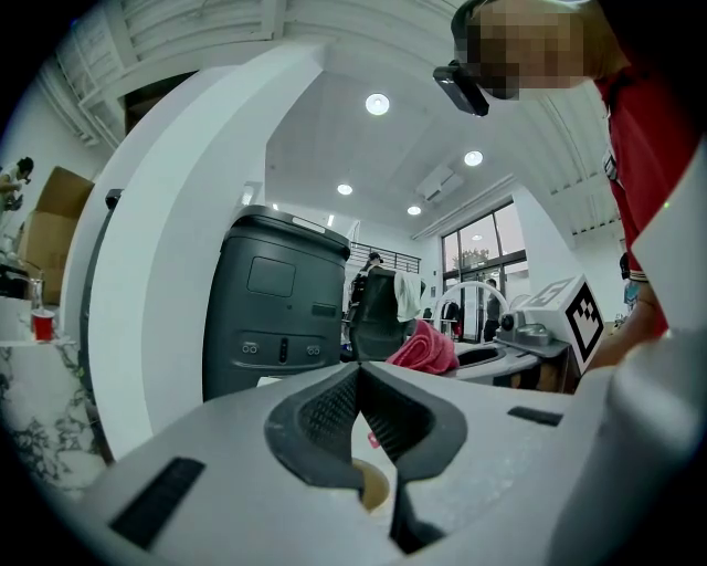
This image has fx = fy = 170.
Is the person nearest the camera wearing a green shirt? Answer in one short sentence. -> No, their shirt is red.
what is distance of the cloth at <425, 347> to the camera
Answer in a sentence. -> The depth is 0.125 meters.
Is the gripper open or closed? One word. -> Open
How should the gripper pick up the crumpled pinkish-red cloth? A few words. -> Pinch a fold and lift gently.
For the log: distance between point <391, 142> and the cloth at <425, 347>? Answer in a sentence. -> It's about 5.625 meters.
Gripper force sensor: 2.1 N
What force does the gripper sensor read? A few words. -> 2.1 N
